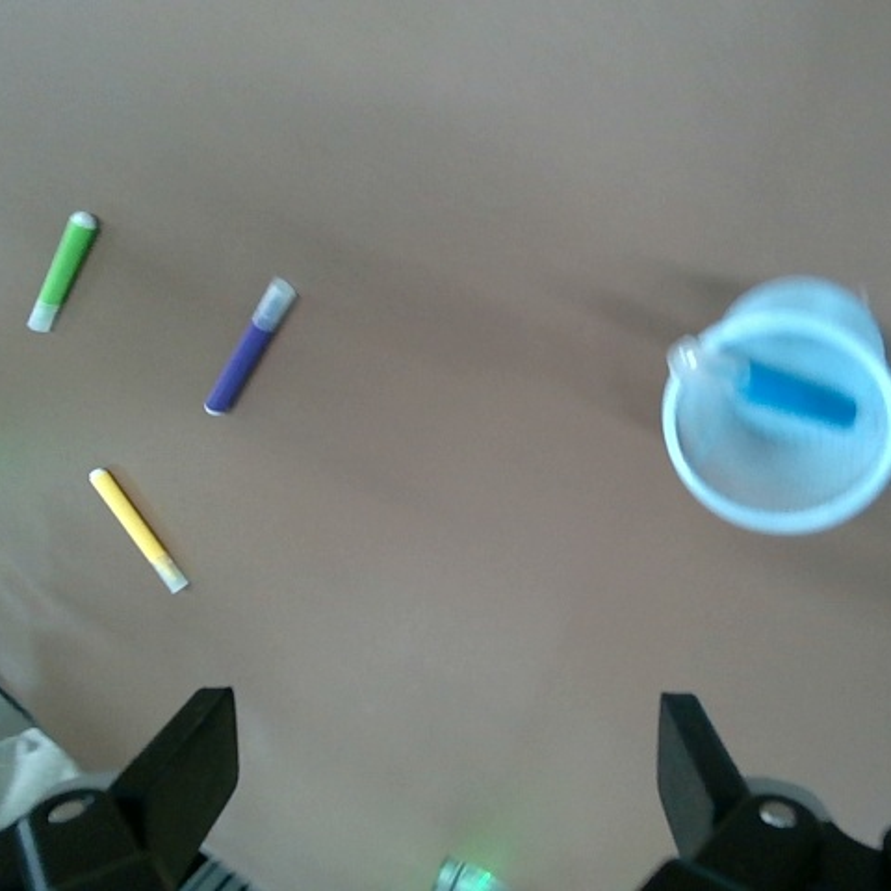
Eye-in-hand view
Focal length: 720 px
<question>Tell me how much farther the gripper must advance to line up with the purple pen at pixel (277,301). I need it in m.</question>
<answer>0.335 m.</answer>
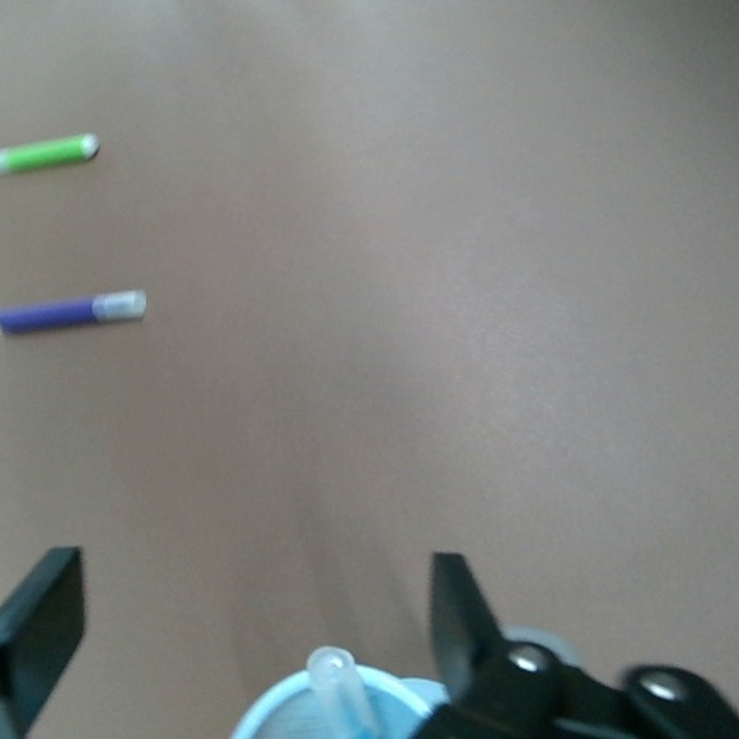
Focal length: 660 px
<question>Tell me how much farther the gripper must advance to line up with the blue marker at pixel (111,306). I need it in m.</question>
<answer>0.301 m.</answer>
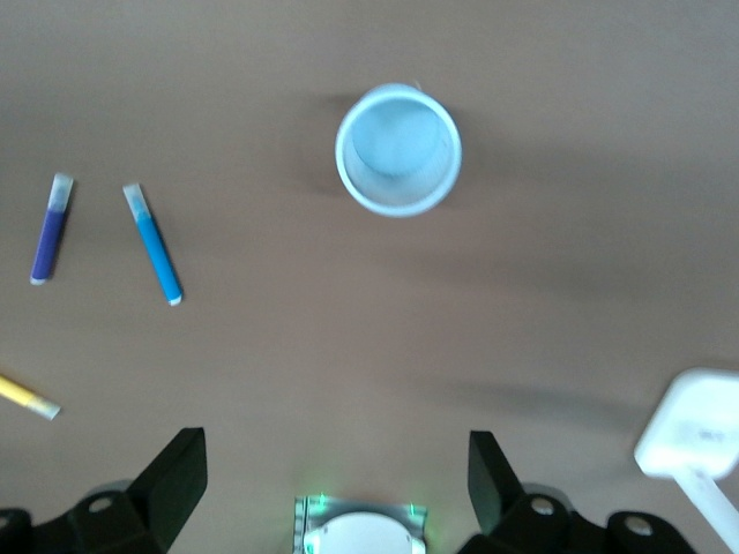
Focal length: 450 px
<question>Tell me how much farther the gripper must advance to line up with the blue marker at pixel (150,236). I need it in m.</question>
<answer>0.302 m.</answer>
